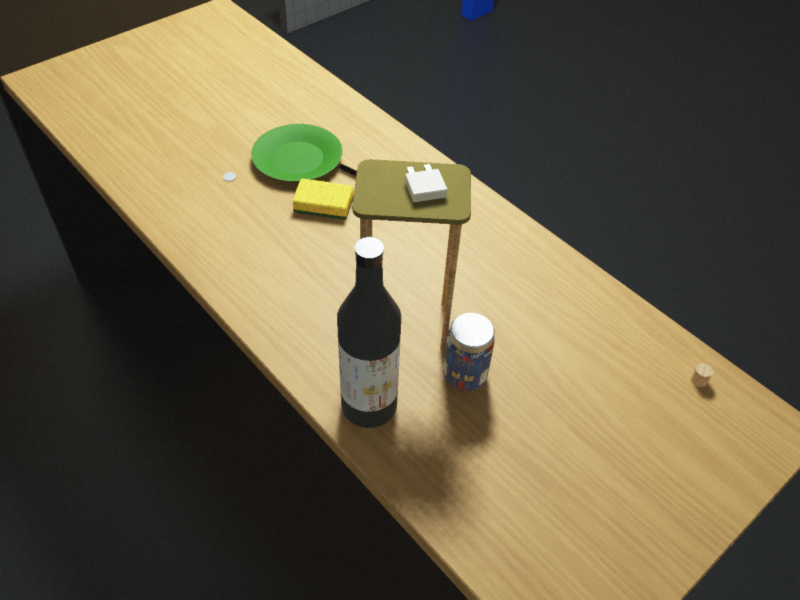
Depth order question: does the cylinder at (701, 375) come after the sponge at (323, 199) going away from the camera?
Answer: No
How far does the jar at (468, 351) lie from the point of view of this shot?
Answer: 1.00 metres
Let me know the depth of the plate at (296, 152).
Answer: 1.39 metres
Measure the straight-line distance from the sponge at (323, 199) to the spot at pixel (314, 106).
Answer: 0.30 metres
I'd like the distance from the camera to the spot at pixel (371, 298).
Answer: 0.86 metres
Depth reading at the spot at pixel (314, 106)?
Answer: 1.48 metres
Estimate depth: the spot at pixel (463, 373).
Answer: 1.03 metres
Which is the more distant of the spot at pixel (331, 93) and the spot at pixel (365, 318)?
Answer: The spot at pixel (331, 93)
